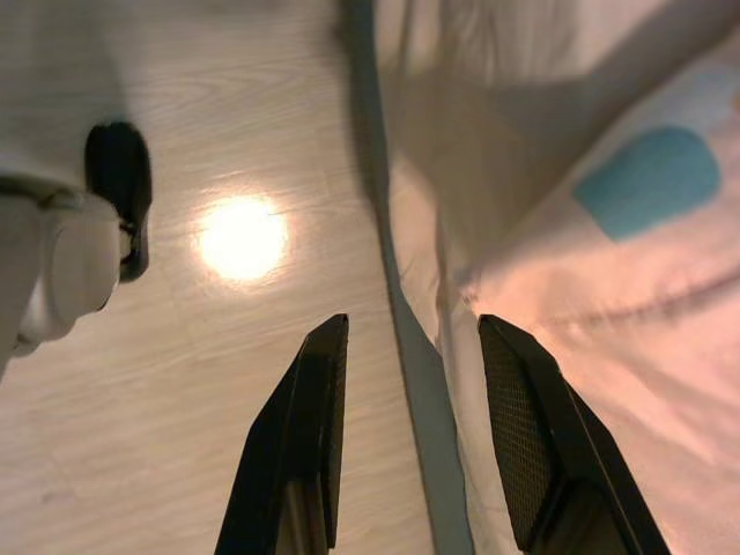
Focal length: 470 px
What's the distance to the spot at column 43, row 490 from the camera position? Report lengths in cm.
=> about 62.3 centimetres
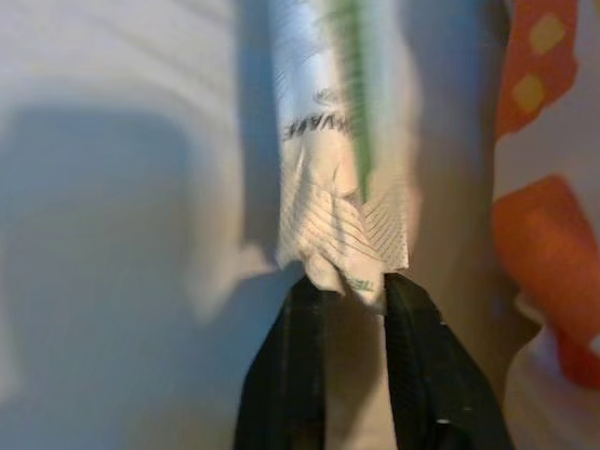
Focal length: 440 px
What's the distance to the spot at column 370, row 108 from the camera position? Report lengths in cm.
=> about 11.2 centimetres
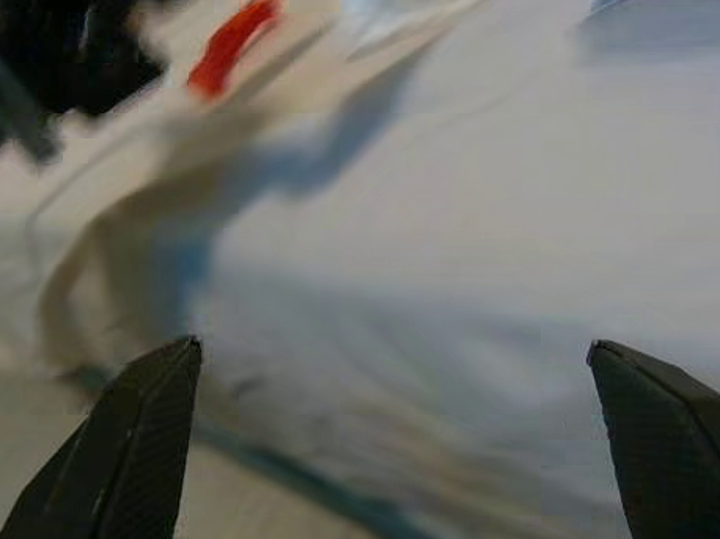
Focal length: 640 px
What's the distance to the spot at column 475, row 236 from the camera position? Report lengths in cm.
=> about 16.8 centimetres
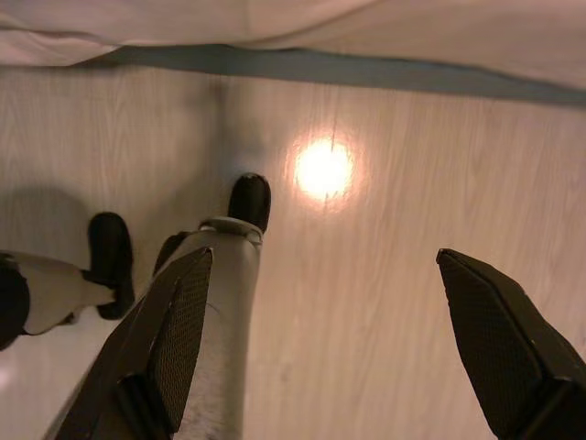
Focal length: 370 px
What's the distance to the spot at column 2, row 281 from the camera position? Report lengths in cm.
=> about 34.6 centimetres
